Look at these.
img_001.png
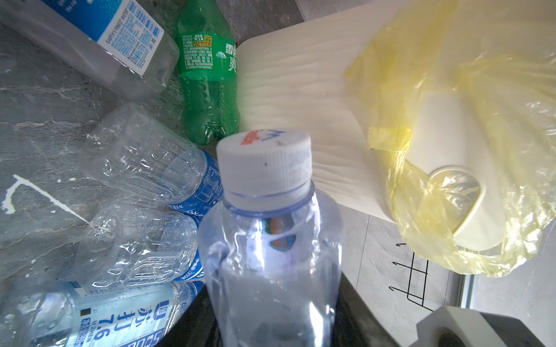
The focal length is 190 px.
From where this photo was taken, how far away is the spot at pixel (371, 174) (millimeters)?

Around 175 millimeters.

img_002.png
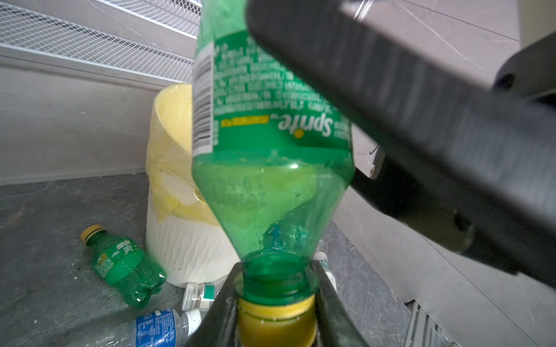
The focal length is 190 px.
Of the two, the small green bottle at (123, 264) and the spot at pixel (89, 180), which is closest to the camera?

The small green bottle at (123, 264).

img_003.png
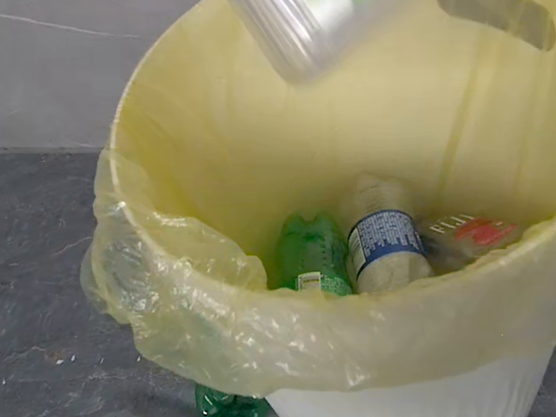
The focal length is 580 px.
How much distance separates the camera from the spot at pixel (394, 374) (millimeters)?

Around 205 millimeters.

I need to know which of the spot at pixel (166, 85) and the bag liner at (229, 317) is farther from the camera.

The spot at pixel (166, 85).

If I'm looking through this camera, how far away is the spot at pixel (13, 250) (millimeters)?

Around 718 millimeters.

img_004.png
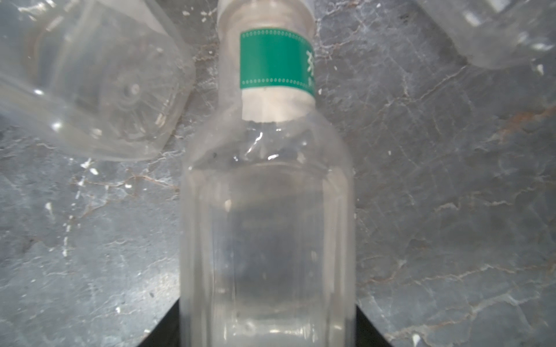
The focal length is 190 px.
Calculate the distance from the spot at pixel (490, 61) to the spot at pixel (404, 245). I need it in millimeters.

Around 118 millimeters.

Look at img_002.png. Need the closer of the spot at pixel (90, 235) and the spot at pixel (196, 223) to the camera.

The spot at pixel (196, 223).

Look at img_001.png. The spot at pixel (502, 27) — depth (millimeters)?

Around 119 millimeters.

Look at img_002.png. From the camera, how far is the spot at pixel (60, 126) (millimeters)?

Around 387 millimeters.

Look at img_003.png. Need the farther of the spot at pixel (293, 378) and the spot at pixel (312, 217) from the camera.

The spot at pixel (312, 217).

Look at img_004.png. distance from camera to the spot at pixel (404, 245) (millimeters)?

Around 119 millimeters.

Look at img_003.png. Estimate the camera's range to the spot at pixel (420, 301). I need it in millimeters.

Around 200 millimeters.

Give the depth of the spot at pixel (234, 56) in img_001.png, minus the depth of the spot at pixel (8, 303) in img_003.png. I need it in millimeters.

-459 millimeters.

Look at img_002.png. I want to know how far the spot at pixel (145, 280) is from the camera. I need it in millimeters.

Around 313 millimeters.

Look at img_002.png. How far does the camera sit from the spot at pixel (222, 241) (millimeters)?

Around 293 millimeters.

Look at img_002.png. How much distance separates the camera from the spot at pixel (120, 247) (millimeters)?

Around 329 millimeters.

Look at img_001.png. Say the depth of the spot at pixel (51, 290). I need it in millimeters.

Around 148 millimeters.

